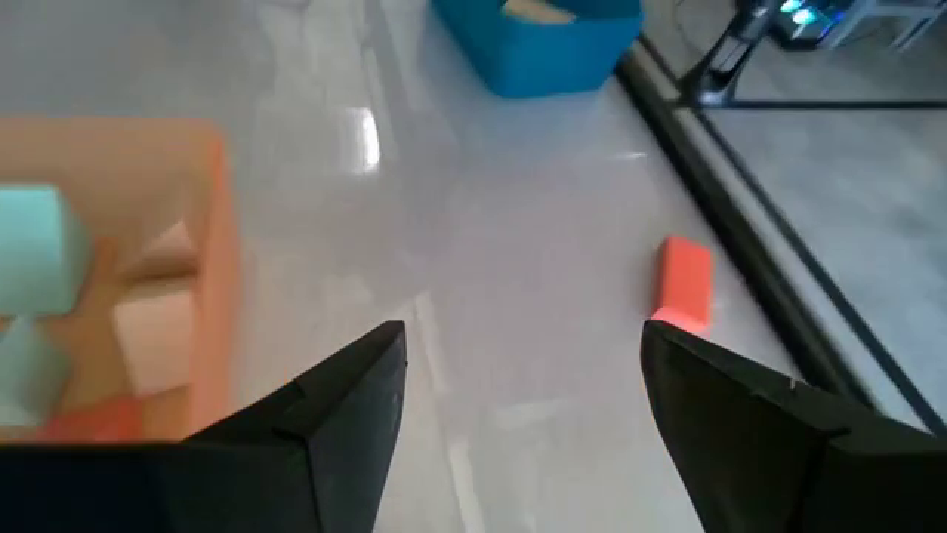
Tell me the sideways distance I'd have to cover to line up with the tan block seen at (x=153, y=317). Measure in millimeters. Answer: Approximately 147mm left.
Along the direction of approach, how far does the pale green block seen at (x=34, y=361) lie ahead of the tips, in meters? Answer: That'd be 0.065m.
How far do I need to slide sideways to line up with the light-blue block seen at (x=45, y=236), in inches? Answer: About 8.0in left, I think.
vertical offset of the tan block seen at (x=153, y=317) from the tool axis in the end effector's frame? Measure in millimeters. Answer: Move 36mm down.
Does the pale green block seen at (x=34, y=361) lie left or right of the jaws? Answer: Looks like left.
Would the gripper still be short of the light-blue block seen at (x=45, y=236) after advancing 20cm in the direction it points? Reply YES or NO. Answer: NO
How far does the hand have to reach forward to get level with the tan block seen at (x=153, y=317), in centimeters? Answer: 8.6cm ahead.
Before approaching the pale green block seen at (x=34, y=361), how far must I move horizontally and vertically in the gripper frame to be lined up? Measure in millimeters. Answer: It's 182mm left and 45mm down.
